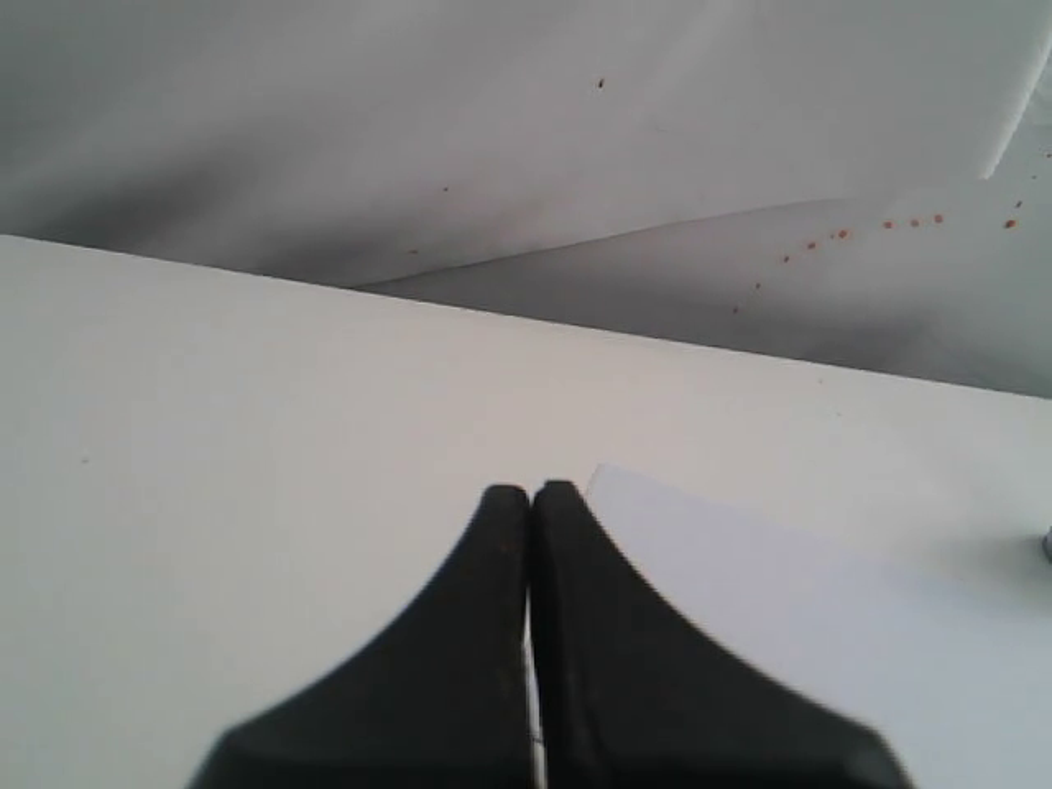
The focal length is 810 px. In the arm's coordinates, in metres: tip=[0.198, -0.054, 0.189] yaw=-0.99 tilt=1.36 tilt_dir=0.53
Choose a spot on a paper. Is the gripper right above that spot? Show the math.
Paper: pixel (822, 617)
Where the gripper would land: below the picture
Offset right in the picture: about 0.234 m
Offset up in the picture: about 0.233 m
Picture right, in the arm's axes = (cos(yaw), sin(yaw)) = (cos(-0.99), sin(-0.99)) = (0.549, -0.836)
Picture up, in the arm's axes = (-sin(yaw), cos(yaw)) = (0.836, 0.549)
Move = offset right * picture right + offset up * picture up = 0.234 * (0.549, -0.836) + 0.233 * (0.836, 0.549) = (0.323, -0.068) m
Goal = tip + move = (0.198, -0.054) + (0.323, -0.068) = (0.521, -0.122) m
Length of the move = sqrt(0.323^2 + (-0.068)^2) = 0.330 m
Lined up (within 0.02 m)? 0.330 >= 0.02, so no
